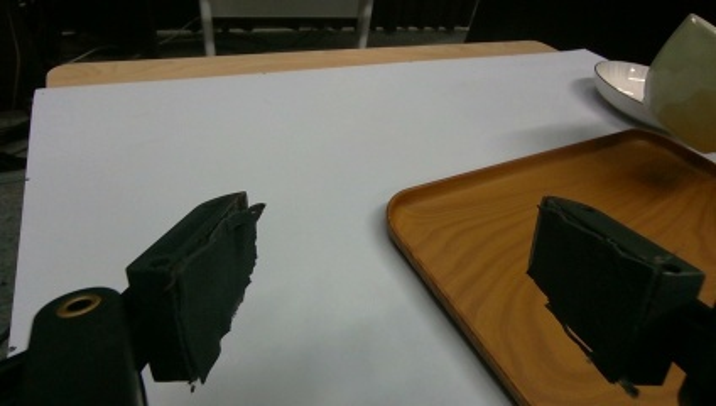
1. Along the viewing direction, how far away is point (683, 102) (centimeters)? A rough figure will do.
30
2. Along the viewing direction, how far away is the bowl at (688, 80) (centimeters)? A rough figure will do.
29
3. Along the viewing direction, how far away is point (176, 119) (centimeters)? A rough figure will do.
31
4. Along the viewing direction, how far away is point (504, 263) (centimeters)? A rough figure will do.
25
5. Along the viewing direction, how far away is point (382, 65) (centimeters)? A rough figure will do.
47
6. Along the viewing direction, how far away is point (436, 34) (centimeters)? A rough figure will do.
238
